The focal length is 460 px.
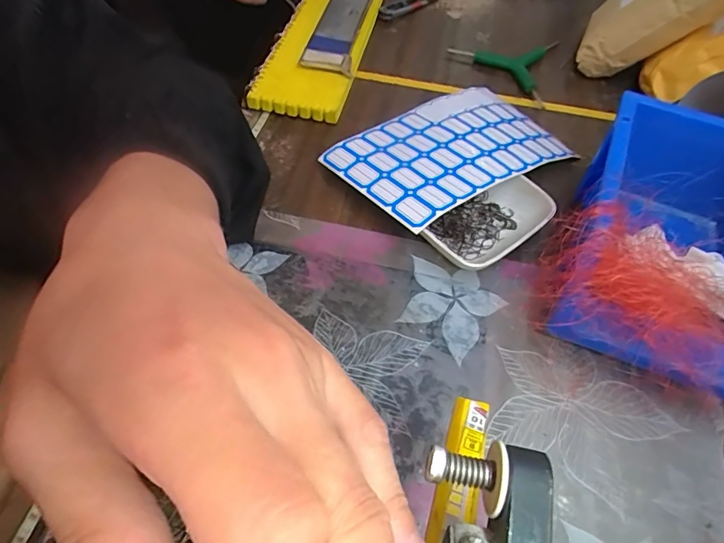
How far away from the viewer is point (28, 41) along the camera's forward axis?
218mm

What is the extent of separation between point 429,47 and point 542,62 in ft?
0.392

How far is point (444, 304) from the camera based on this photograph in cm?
30.1

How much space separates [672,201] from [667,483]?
0.718 ft

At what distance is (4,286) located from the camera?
0.357m

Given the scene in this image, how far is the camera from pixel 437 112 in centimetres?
39.4

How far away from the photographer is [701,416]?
26.2 cm

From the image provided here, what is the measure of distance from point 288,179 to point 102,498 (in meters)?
0.291

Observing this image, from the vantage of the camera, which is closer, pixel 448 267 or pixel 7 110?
pixel 7 110

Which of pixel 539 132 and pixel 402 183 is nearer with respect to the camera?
pixel 402 183

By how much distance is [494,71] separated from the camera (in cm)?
46.2

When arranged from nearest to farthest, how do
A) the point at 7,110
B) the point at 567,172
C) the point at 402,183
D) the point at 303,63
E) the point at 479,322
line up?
the point at 7,110 → the point at 479,322 → the point at 402,183 → the point at 567,172 → the point at 303,63

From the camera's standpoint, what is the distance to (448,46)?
469 mm

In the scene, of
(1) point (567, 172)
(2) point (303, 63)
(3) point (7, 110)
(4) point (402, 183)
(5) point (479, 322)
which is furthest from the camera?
(2) point (303, 63)

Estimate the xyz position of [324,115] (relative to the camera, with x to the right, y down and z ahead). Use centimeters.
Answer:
(-3.1, -13.7, 40.2)

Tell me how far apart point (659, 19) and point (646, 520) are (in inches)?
16.22

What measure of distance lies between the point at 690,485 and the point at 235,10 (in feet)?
2.694

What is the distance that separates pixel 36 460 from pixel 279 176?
11.35 inches

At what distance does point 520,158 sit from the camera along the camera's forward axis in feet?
1.155

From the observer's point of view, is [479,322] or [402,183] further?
[402,183]

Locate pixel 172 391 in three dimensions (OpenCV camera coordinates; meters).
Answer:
(-0.037, 0.023, 0.091)

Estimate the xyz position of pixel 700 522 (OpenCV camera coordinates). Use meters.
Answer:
(0.176, 0.130, 0.230)

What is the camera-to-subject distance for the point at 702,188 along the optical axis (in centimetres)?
33.6
